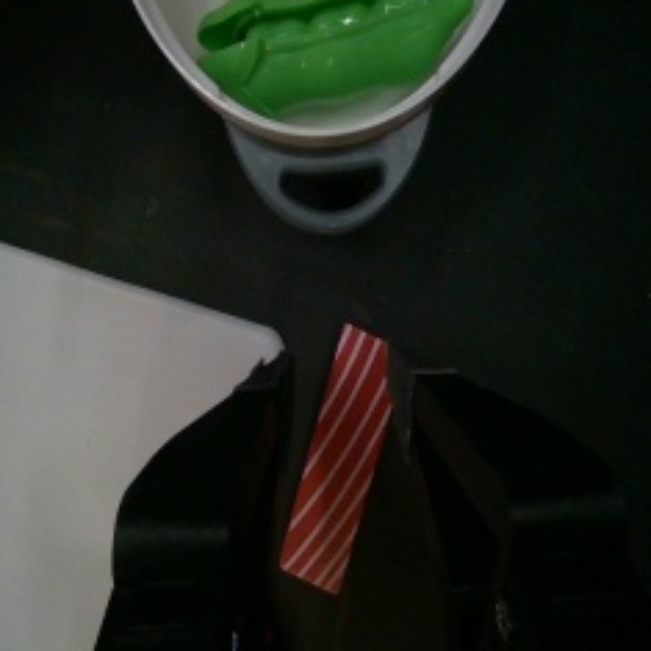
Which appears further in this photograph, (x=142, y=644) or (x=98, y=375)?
(x=98, y=375)

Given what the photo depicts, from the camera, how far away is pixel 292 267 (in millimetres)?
168

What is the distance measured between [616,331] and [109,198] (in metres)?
0.200

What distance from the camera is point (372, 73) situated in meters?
0.140

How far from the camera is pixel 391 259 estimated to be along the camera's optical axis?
0.167 meters

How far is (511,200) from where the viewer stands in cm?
16.4

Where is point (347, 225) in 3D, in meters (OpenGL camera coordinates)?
(0.006, 0.021, -0.124)

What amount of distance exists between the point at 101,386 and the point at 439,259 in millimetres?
137

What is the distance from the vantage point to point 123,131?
0.170m

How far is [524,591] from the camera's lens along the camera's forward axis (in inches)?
2.76

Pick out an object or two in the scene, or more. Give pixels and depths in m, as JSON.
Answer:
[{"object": "red-and-white striped strip", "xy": [333, 475], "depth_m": 0.164}, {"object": "white bowl", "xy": [319, 162], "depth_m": 0.120}]

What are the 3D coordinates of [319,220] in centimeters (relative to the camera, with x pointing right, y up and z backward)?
(-0.2, 2.3, -12.4)

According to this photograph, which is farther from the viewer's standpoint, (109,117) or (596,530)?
(109,117)

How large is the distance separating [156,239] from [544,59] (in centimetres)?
15.8

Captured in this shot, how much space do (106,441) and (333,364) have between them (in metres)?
0.093

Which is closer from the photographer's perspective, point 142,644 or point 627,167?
point 142,644

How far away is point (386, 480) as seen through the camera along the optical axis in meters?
0.169

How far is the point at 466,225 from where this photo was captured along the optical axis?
16.5 cm
